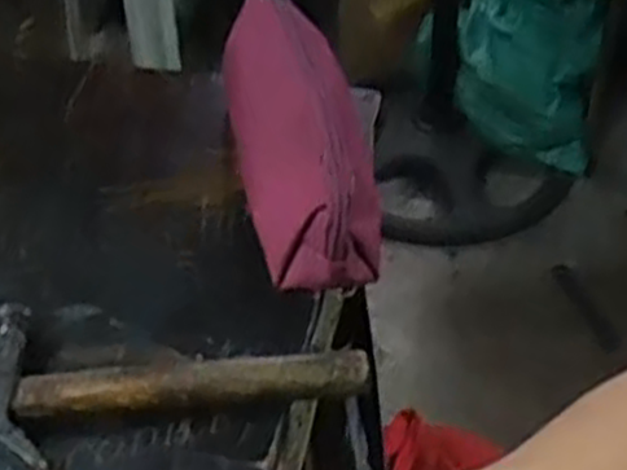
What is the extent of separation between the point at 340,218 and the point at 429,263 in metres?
1.100

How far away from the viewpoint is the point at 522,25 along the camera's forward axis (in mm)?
1565

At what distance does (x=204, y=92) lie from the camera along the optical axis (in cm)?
68.0

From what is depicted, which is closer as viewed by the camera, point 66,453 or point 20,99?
point 66,453

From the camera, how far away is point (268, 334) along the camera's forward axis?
20.51 inches

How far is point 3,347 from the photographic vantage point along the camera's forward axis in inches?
19.08

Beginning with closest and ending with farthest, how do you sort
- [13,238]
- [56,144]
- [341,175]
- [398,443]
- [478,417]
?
[341,175] < [13,238] < [56,144] < [398,443] < [478,417]

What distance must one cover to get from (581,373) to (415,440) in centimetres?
40.5

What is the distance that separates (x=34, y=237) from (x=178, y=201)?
0.087m

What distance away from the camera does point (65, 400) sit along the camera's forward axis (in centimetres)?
46.1

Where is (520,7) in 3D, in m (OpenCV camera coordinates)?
(0.322, -0.356, 1.553)

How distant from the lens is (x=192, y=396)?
46.5 cm

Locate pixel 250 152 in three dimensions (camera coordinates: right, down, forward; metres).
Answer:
(-0.037, -0.049, 0.582)

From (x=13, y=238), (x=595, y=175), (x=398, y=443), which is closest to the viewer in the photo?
(x=13, y=238)

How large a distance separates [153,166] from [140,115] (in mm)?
52

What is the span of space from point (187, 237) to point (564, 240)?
1.136 metres

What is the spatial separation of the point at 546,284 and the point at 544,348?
11.8cm

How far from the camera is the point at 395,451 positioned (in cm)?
112.8

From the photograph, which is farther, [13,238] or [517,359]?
[517,359]

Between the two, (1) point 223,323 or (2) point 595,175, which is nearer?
(1) point 223,323

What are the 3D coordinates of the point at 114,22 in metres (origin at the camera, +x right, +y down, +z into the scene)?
(-0.436, -0.465, 2.175)

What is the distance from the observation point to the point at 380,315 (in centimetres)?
152.0

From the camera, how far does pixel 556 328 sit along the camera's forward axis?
1479 millimetres
